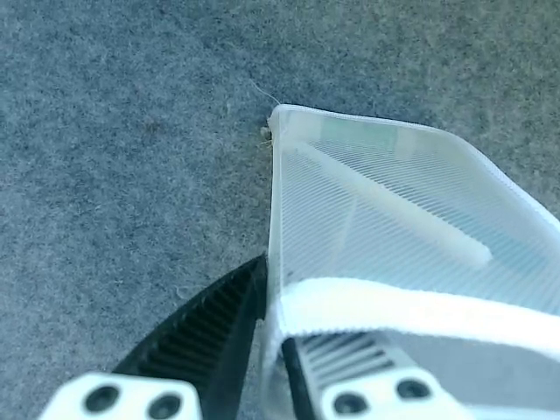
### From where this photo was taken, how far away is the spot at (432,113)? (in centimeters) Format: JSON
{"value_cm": 27.3}

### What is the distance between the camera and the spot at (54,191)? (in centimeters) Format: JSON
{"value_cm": 26.5}

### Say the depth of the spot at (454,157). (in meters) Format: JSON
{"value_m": 0.256}

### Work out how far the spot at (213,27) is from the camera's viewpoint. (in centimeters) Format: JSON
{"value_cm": 26.8}

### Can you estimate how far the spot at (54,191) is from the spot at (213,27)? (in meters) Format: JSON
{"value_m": 0.153}

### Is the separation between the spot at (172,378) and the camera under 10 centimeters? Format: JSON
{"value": true}

